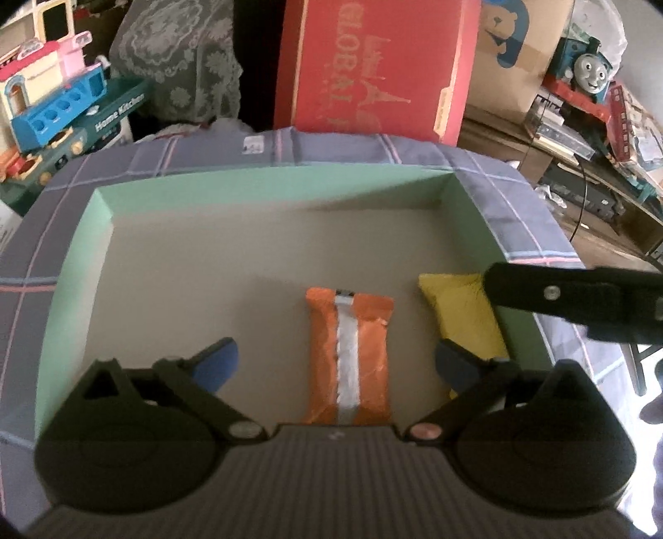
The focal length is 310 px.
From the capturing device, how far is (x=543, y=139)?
21.33 inches

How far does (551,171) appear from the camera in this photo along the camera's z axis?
689mm

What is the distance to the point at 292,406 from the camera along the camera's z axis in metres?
0.204

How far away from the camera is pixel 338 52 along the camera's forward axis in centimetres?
42.6

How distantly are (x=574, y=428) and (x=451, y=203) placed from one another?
30.4 centimetres

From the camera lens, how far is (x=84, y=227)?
21.4 centimetres

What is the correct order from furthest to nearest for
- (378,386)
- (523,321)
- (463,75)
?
1. (463,75)
2. (523,321)
3. (378,386)

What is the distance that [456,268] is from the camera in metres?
0.299

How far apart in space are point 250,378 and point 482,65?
678mm

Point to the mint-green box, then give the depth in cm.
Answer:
(269,183), 28.3 cm

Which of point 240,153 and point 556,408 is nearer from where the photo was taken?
point 556,408

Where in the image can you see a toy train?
[589, 75]

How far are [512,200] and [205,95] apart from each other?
807 millimetres

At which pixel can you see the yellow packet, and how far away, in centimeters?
(464, 315), 24.3 centimeters

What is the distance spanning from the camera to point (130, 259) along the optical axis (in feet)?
0.831

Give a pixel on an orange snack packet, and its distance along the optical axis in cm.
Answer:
(348,357), 21.0 cm

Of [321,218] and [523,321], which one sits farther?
[321,218]

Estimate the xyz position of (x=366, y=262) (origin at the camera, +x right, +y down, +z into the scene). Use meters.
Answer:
(0.030, -0.003, 0.289)

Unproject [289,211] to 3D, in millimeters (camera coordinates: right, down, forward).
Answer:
(-46, -56, 311)

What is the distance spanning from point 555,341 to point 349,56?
0.511m

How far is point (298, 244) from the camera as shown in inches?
11.37
